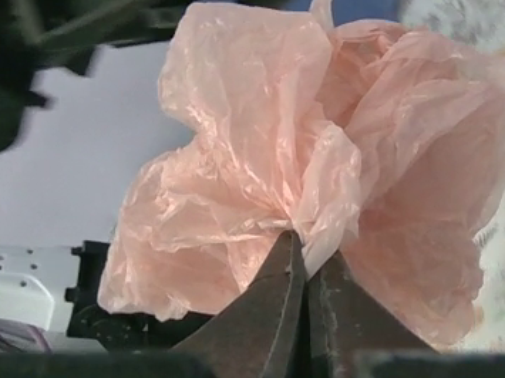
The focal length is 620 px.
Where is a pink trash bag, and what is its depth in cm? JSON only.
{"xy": [333, 181], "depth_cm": 13.1}
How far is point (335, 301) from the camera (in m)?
0.096
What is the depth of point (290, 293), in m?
0.100
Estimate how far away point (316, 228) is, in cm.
12.7
